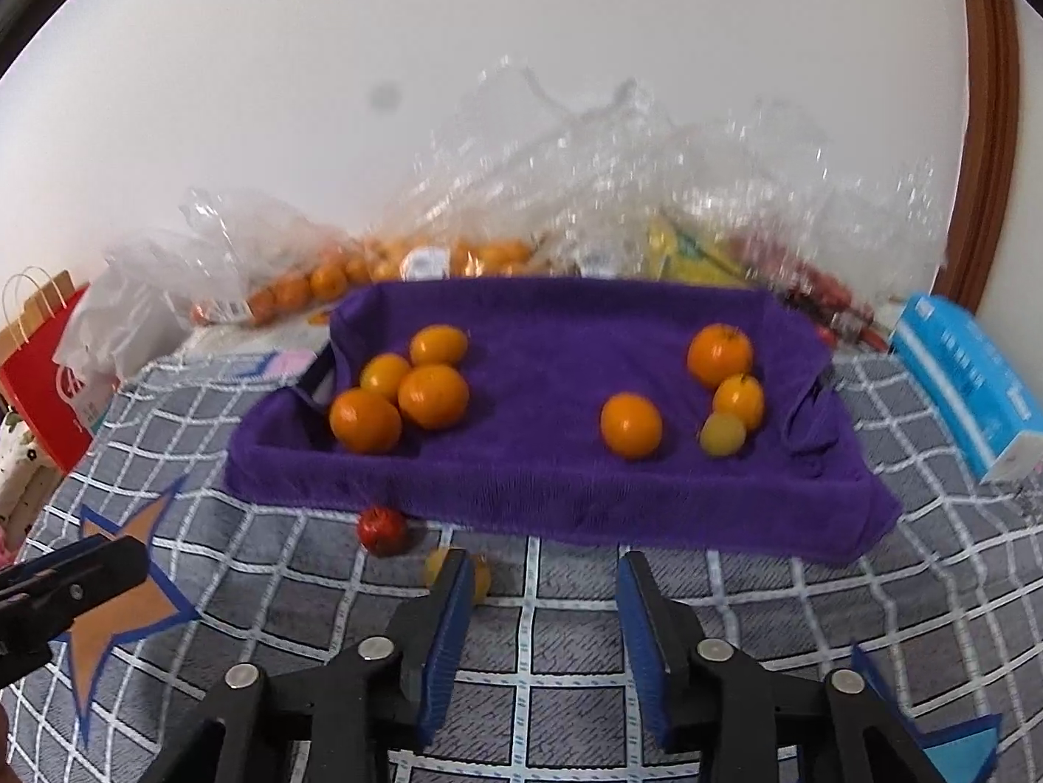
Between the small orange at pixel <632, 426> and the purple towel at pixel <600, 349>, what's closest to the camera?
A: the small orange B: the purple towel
A: the small orange
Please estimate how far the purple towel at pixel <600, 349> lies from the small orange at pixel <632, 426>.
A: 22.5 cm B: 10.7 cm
B: 10.7 cm
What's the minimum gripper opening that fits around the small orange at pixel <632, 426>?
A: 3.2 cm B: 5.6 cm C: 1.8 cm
A: 3.2 cm
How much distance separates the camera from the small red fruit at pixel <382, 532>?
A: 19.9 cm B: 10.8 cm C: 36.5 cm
A: 19.9 cm
